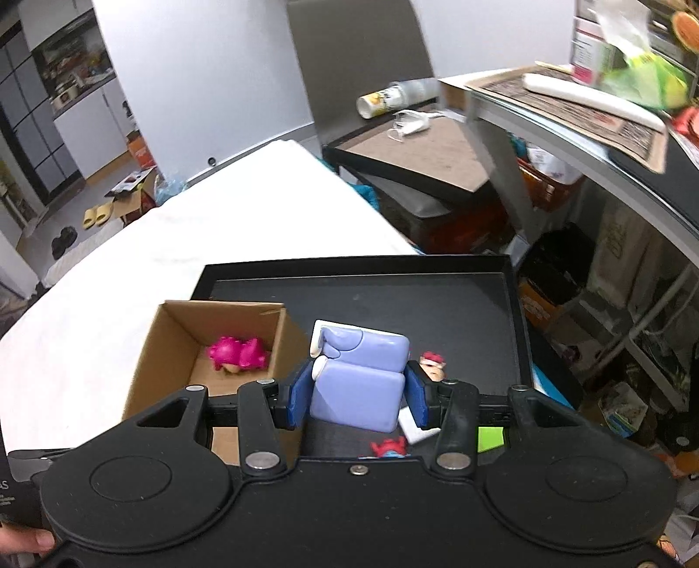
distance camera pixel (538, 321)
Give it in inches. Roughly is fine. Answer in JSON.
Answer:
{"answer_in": 28}
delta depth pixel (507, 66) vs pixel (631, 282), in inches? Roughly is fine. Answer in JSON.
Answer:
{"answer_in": 6}
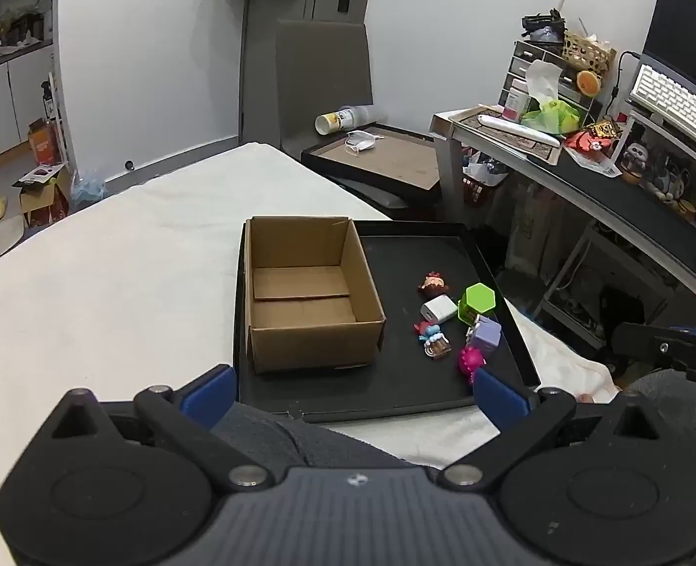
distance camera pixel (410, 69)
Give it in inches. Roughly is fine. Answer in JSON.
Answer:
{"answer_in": 41}
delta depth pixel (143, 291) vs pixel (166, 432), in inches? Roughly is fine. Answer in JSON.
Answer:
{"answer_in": 18}
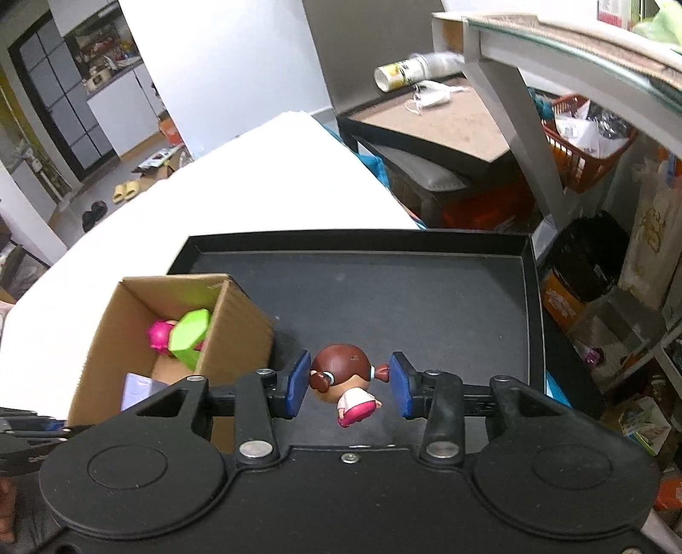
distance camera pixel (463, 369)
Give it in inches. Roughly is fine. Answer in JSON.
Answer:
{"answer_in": 10}
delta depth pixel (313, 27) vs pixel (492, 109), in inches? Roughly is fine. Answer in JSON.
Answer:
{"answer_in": 11}
